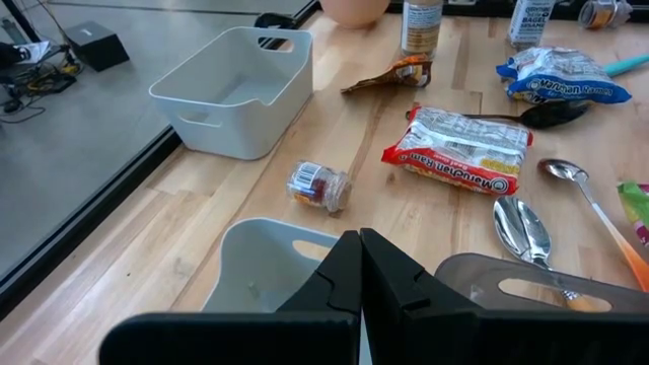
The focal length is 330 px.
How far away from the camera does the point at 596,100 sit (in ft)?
1.248

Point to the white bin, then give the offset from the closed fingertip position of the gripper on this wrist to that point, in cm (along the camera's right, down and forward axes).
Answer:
[238, 91], offset (-14.5, -16.2, 38.8)

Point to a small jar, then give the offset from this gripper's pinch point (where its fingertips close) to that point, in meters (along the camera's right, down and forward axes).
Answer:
(319, 187), offset (-0.017, -0.018, 0.202)

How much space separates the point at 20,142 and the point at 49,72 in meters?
0.872

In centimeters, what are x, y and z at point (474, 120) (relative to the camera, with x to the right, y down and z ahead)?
(16.4, -7.4, 36.6)

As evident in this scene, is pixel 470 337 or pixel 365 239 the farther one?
pixel 365 239

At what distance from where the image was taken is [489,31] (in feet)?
1.912

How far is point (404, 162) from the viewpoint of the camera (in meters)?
0.338

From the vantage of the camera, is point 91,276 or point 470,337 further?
point 91,276

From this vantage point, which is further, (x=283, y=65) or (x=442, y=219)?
(x=283, y=65)

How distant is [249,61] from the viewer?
51.1cm

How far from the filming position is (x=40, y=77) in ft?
8.457

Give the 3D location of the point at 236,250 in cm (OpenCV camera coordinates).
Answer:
(-6.3, 4.5, 22.8)

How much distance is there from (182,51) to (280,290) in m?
3.096

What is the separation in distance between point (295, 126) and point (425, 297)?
0.392 m

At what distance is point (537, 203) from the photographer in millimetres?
314

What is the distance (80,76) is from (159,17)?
123.0 centimetres

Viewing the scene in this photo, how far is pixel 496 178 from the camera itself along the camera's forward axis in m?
0.298

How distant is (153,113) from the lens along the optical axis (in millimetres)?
2178
